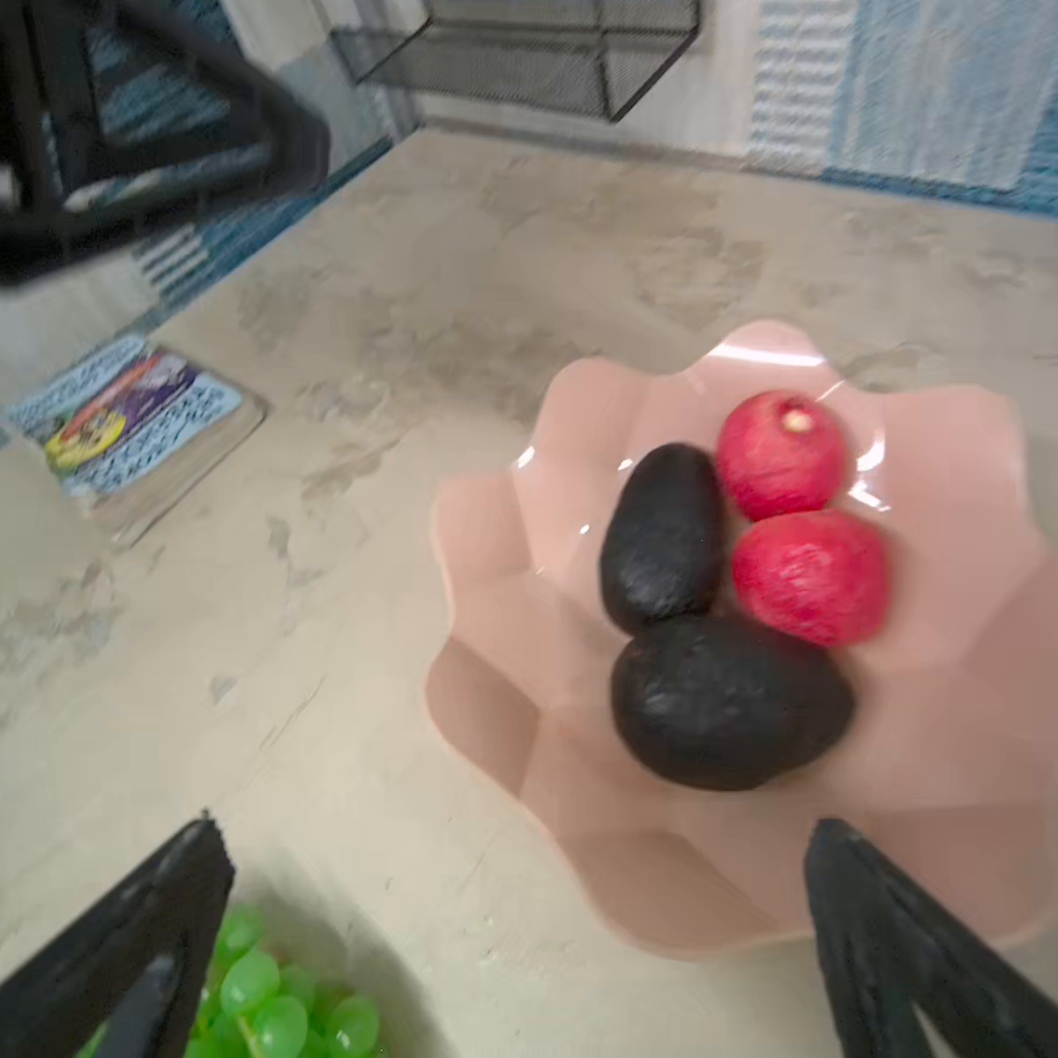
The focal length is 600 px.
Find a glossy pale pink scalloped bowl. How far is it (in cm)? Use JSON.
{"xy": [1016, 651], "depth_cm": 21.2}
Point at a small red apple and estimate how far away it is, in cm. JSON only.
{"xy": [781, 457], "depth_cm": 24.8}
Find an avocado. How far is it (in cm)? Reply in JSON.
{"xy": [733, 699], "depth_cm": 19.9}
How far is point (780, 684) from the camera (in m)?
0.204
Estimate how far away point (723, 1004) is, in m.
0.209
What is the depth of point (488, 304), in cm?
47.4
